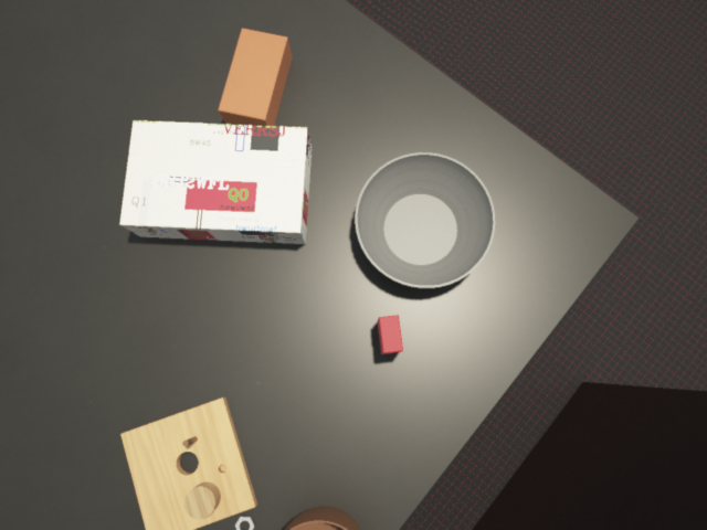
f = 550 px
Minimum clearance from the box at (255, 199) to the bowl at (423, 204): 2 inches
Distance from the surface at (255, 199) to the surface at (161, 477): 11 inches
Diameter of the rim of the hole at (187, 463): 1 inch
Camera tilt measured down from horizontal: 80 degrees
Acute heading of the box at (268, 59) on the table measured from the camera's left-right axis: 77 degrees
